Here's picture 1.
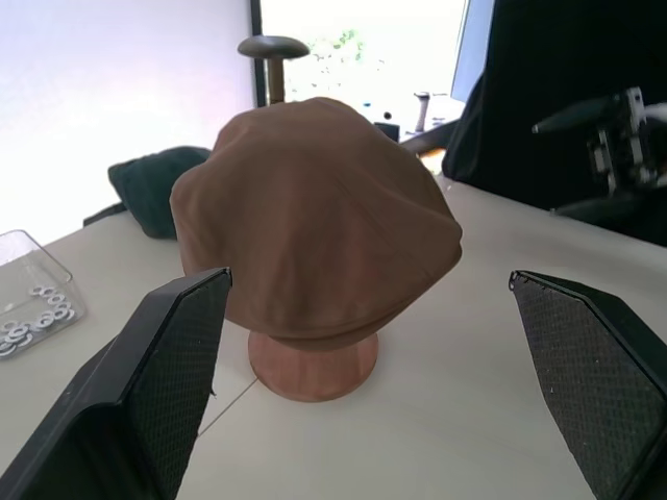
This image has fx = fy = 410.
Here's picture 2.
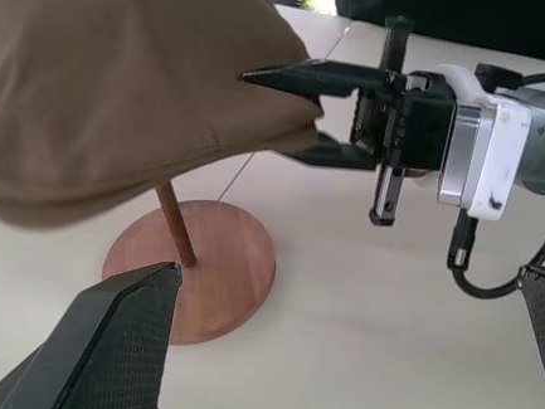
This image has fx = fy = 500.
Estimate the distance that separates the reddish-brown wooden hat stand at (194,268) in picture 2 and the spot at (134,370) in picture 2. Close to 32.6 centimeters.
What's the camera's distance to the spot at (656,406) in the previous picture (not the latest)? That's 6.0 centimeters.
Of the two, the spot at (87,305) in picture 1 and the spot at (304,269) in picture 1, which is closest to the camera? The spot at (304,269) in picture 1, by the look of it.
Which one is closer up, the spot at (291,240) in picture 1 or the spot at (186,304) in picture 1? The spot at (186,304) in picture 1 is closer.
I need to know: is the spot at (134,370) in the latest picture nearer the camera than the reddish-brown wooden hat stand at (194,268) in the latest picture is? yes
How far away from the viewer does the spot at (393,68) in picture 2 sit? The camera is 26.2 centimeters from the spot at (393,68) in picture 2.
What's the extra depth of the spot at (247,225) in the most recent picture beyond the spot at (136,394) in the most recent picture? Approximately 35.3 centimeters.
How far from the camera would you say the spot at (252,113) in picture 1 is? I'd say 31.2 centimeters.
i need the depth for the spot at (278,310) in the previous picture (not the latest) About 25.6 centimeters.
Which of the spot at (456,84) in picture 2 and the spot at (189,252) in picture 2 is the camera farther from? The spot at (189,252) in picture 2 is further.
